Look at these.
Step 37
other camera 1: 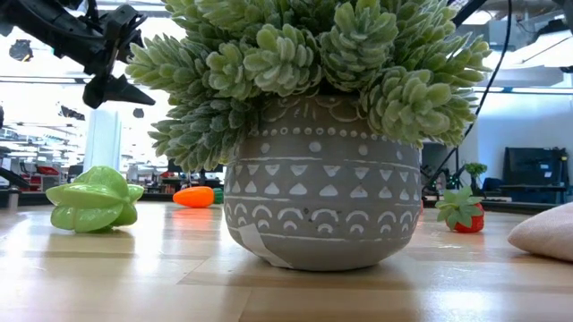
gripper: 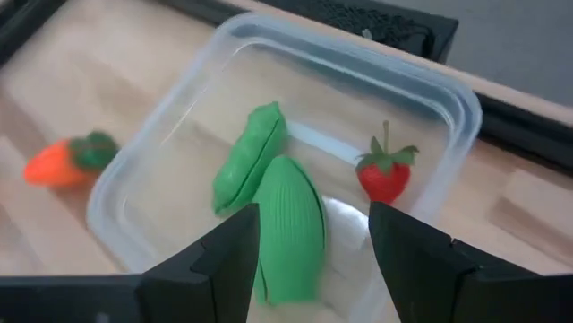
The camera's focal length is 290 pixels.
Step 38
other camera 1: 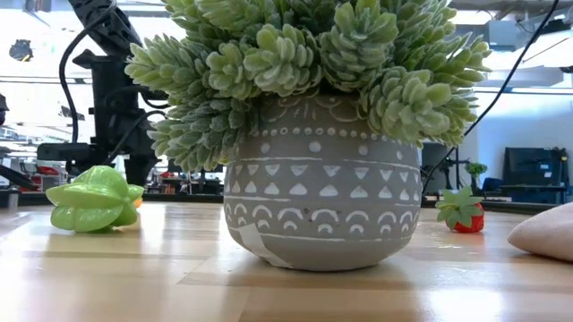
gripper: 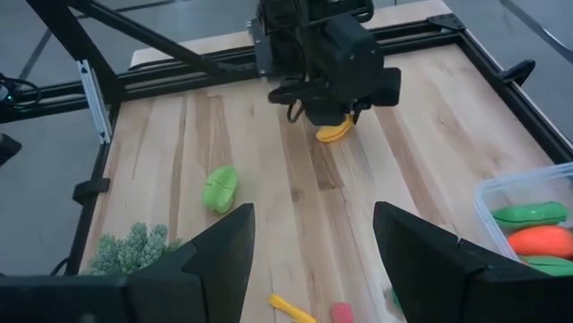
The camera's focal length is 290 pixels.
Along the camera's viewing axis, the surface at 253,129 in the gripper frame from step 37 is 21 centimeters out.
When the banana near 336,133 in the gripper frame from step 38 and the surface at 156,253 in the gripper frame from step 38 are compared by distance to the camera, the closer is the surface at 156,253 in the gripper frame from step 38.
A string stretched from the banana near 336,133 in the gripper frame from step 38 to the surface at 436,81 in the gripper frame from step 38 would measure 24 centimeters.
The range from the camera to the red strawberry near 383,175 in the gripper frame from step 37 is 17 centimeters.
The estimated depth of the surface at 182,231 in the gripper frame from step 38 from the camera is 43 centimeters.
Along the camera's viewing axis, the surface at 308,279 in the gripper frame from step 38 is 38 centimeters out.
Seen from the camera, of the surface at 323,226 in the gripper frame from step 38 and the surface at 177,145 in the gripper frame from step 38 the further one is the surface at 177,145 in the gripper frame from step 38.
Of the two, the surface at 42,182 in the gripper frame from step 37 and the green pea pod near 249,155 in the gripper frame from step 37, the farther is the surface at 42,182 in the gripper frame from step 37.
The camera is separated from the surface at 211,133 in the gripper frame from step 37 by 25 centimeters.
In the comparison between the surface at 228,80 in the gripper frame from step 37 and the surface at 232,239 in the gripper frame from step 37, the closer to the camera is the surface at 232,239 in the gripper frame from step 37.
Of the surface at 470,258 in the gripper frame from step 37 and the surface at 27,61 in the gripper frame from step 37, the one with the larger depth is the surface at 27,61 in the gripper frame from step 37.
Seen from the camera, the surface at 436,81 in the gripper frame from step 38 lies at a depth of 56 centimeters.
